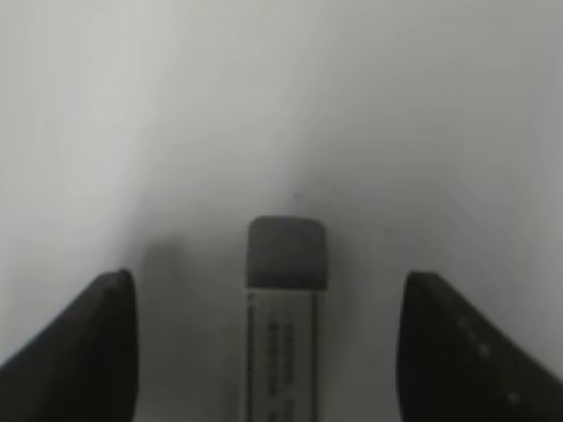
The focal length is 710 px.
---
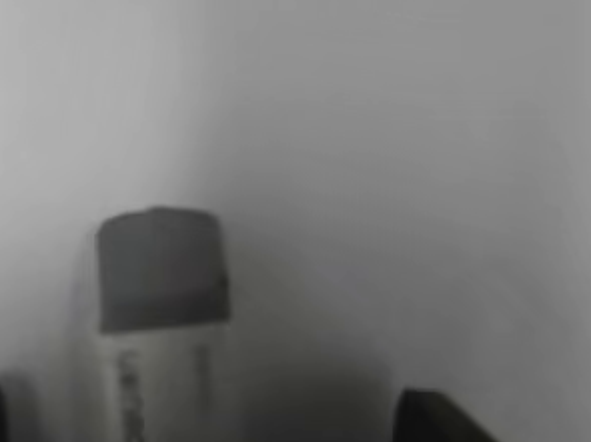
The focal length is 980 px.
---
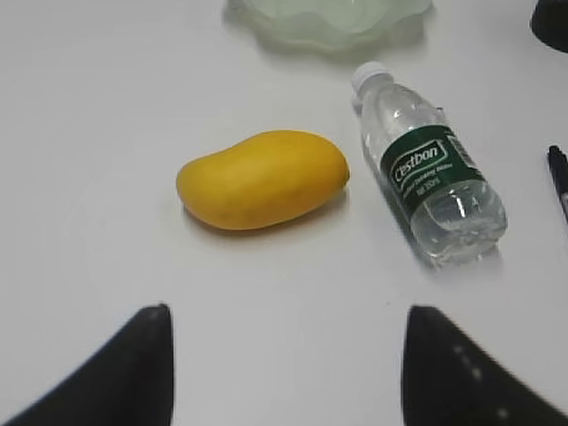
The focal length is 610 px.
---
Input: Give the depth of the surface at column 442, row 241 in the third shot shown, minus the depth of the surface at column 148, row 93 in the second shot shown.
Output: 279 millimeters
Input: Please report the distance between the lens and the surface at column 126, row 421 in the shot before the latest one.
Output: 114 millimeters
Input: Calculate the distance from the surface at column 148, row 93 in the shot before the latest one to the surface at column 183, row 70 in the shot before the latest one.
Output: 5 millimeters
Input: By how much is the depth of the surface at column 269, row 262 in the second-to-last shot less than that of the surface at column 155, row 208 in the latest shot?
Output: 321 millimeters
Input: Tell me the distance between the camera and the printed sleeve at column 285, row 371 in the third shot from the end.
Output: 135 millimeters
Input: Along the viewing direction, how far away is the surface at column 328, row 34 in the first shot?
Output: 137 millimeters
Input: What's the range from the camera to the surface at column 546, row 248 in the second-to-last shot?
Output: 130 millimeters
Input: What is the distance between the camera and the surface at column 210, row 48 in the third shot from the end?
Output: 137 millimeters
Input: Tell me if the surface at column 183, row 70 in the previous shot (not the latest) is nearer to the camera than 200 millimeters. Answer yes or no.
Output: yes
